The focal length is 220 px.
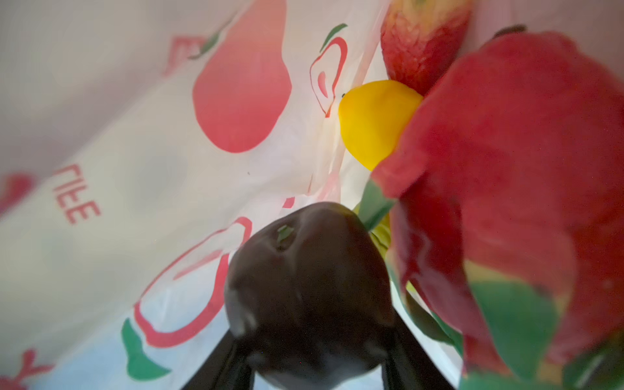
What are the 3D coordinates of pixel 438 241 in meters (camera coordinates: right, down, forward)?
(0.046, 0.018, 0.083)

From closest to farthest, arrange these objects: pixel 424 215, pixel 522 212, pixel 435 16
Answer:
pixel 522 212 → pixel 424 215 → pixel 435 16

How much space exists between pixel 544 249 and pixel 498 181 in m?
0.02

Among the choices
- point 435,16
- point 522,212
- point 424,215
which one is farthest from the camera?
point 435,16

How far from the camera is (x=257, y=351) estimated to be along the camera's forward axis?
0.212 ft

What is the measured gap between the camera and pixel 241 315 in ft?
0.22

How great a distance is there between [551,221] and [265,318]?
8.4cm

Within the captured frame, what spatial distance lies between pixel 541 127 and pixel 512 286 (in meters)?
0.04

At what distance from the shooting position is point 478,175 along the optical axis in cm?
6.9

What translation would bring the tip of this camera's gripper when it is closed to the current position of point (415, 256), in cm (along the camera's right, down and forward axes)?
(4.3, -2.4, 0.0)

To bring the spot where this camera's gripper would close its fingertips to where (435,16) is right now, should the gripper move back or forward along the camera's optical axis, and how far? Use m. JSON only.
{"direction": "forward", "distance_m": 0.035}

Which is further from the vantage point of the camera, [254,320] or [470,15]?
[470,15]

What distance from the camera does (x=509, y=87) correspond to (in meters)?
0.07

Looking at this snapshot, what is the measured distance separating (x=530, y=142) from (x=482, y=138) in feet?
0.04

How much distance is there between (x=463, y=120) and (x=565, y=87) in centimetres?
2.4

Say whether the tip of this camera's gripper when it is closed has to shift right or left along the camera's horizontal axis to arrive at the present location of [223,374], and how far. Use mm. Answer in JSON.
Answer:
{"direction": "left", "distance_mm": 26}

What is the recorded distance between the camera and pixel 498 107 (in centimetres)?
6.7

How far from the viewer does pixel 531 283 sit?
6.2 cm

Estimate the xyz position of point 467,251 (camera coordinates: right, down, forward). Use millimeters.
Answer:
(48, 18, 70)

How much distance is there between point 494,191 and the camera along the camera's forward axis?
0.07m

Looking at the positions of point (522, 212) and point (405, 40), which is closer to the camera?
point (522, 212)

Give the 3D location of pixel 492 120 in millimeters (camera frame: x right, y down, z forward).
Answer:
(54, -20, 67)

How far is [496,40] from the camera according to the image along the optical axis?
0.07 metres

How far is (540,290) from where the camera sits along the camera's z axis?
62 mm

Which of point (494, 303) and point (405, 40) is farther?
point (405, 40)

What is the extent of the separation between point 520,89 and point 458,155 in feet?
0.08

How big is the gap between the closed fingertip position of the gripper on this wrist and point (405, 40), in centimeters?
16.4
